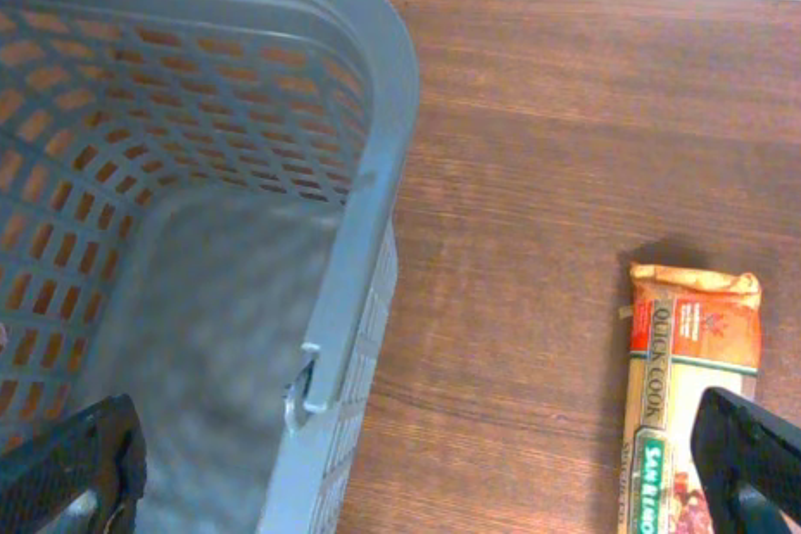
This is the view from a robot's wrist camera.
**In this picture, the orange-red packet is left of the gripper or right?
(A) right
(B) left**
A

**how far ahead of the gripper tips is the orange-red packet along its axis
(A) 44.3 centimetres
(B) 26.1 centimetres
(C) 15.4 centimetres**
B

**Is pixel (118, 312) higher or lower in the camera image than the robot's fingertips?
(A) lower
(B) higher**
B

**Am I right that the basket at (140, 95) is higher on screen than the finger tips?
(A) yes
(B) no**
A

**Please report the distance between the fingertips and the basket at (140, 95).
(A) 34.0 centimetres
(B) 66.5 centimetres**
A

